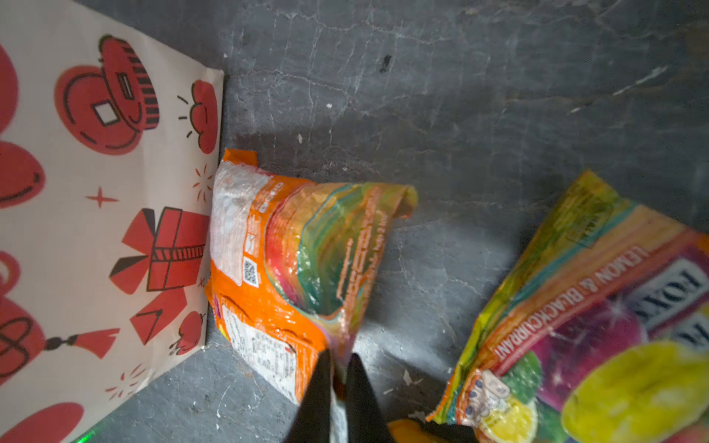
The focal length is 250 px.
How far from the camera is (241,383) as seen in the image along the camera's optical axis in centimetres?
20.9

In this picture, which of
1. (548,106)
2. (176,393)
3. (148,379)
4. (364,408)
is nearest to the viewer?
(364,408)

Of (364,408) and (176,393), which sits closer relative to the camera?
(364,408)

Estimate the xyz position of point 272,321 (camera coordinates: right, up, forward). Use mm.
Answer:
(-32, -45, 119)

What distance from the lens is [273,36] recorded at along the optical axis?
15.9 cm

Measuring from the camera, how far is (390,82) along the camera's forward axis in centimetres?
13.9

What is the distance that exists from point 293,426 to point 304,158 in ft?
0.440

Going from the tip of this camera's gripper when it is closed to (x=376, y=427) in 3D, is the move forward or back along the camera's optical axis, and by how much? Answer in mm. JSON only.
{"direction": "back", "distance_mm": 35}

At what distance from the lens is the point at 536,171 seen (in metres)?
0.122

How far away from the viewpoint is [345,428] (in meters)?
0.079

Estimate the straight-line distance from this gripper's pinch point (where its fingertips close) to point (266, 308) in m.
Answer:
0.045

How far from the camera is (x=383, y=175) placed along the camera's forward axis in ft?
0.482

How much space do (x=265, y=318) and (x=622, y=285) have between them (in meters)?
0.149

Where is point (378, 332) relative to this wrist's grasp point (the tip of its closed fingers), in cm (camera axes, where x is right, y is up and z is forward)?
(2.6, -1.7, 6.7)

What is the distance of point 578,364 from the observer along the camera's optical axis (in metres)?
0.099

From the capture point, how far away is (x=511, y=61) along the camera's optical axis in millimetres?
119

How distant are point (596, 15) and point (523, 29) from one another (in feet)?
0.087

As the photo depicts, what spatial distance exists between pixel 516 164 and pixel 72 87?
0.200 meters

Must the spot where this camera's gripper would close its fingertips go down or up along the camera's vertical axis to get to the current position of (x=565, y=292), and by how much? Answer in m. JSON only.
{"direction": "up", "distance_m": 0.023}

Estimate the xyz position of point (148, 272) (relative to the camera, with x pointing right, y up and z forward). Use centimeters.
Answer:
(-11.0, -2.7, 14.2)

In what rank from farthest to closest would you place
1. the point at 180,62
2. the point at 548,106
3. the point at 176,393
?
the point at 176,393 → the point at 180,62 → the point at 548,106

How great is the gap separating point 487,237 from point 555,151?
0.048 meters

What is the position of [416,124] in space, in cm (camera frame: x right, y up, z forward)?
(4.3, 5.1, 13.7)

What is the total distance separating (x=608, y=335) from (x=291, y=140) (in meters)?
0.177

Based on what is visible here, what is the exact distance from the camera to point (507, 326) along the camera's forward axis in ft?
0.378

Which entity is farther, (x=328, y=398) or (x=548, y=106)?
(x=548, y=106)

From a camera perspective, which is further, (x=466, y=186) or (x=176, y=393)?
(x=176, y=393)
